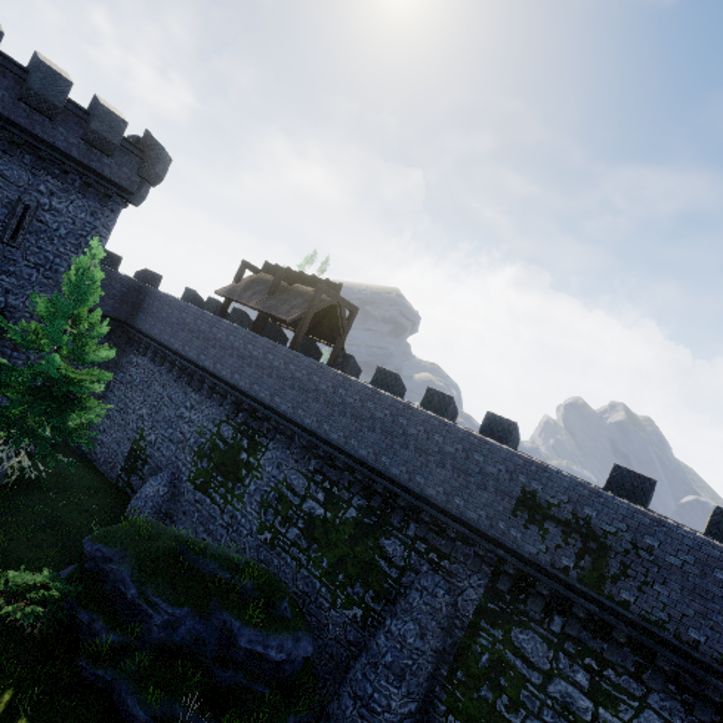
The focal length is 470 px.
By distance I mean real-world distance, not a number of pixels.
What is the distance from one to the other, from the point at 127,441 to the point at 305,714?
59.0 feet

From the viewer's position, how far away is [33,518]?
1864cm

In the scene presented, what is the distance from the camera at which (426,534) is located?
50.2 feet

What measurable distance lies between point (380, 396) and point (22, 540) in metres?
13.9

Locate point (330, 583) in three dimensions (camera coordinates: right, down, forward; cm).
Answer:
(-111, 802, 1677)

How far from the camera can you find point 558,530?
1277 cm

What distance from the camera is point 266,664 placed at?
13624mm

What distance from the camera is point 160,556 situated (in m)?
15.0

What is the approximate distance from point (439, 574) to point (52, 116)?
2407cm

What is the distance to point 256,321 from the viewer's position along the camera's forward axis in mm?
23581

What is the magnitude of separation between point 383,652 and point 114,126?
80.5ft

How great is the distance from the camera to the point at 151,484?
22827 mm

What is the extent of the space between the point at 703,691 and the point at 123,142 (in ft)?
96.4

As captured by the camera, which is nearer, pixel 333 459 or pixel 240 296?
pixel 333 459

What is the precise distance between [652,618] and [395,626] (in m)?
6.97

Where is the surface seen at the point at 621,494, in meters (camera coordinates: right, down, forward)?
(8.85, 4.56, 15.83)

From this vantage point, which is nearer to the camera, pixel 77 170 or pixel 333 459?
pixel 333 459

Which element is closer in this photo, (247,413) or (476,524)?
(476,524)

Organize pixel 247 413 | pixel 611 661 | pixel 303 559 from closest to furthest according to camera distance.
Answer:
pixel 611 661
pixel 303 559
pixel 247 413

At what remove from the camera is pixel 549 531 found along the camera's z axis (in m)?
12.9

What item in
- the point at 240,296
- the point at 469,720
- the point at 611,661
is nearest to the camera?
the point at 611,661

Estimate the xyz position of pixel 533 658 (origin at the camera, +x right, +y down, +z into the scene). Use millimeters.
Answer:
(4715, 8188, 12657)

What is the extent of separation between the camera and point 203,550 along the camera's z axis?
50.8 feet
